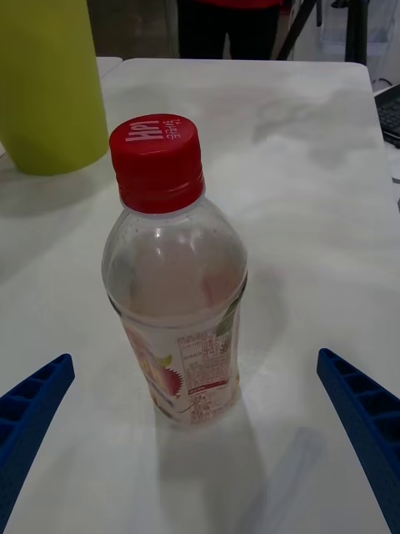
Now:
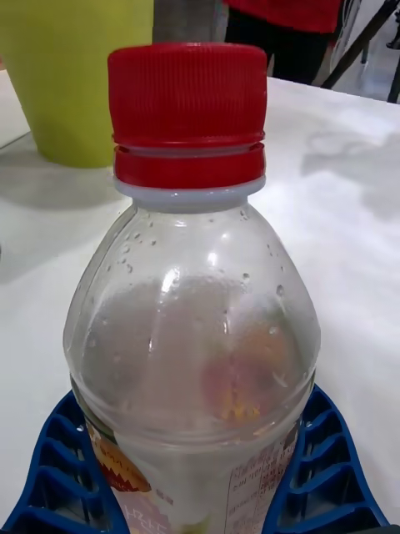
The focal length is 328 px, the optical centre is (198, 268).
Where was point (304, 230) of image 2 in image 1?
[258, 191]
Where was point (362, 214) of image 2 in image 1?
[309, 168]
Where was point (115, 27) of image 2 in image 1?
[58, 46]
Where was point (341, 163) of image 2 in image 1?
[289, 127]
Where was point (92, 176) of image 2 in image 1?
[67, 179]
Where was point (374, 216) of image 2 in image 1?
[320, 167]
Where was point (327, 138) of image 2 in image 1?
[275, 106]
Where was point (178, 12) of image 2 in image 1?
[131, 10]
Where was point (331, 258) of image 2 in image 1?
[282, 209]
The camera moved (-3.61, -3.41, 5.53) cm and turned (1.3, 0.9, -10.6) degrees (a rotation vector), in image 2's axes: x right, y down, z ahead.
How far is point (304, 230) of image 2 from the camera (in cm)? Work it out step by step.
In image 1: (258, 191)
Lens distortion: small
Corrected for the turn = (258, 191) rotated by (-1.3, -0.9, 10.6) degrees = (265, 211)
Disparity in x = 265 − 304 = -39 px
Pixels from centre = 265 − 198 = 67 px
Depth = (focal length × move right − pixels from centre × move ahead) ÷ disparity = (328 × (-3.61) − 67 × 5.53) ÷ (-39) = (-1184.08 − 370.51) ÷ (-39) = -1554.59 ÷ (-39) = 39.9 cm
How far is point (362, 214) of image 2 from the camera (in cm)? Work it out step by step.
In image 1: (309, 168)
Lens distortion: small
Corrected for the turn = (309, 168) rotated by (-1.3, -0.9, 10.6) degrees = (318, 198)
Disparity in x = 318 − 362 = -44 px
Pixels from centre = 318 − 198 = 120 px
Depth = (focal length × move right − pixels from centre × move ahead) ÷ disparity = (328 × (-3.61) − 120 × 5.53) ÷ (-44) = (-1184.08 − 663.6) ÷ (-44) = -1847.68 ÷ (-44) = 42.0 cm
